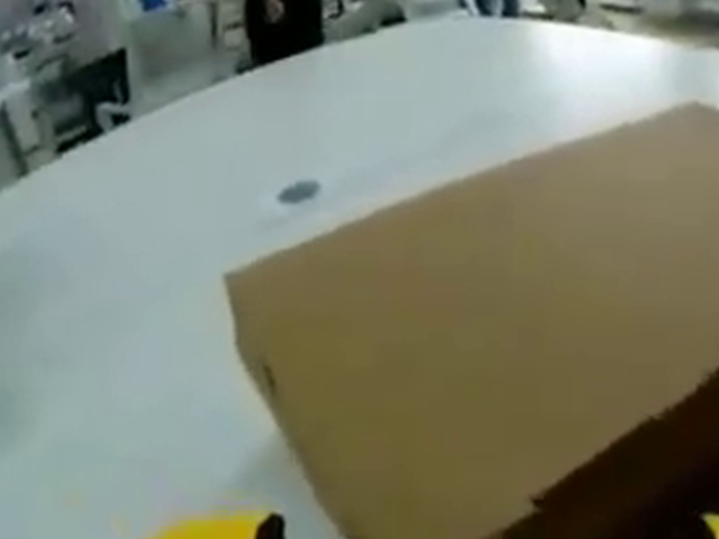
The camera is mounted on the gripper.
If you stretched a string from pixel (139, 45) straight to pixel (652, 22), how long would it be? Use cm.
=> 384
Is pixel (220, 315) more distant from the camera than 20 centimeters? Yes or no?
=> Yes.
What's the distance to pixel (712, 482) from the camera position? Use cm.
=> 19
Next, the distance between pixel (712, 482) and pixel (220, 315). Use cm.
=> 31
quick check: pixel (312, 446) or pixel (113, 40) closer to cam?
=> pixel (312, 446)
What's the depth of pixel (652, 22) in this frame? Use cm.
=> 368
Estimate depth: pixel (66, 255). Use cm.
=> 52
